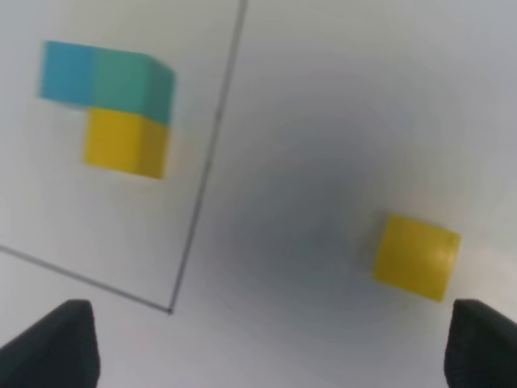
### Length of the teal cube located at (133, 84) (longest side)? (in centimetres) Digits only.
5.1

### To grasp the teal cube located at (133, 84), what opening width is needed? (in centimetres) Digits only.
3.6

### will need to grip the matte yellow cube located at (418, 250), how wide is it
(in centimetres) Digits only.
4.0

### What's the depth of the matte yellow cube located at (418, 250) in this frame? (in centimetres) Digits only.
27.2

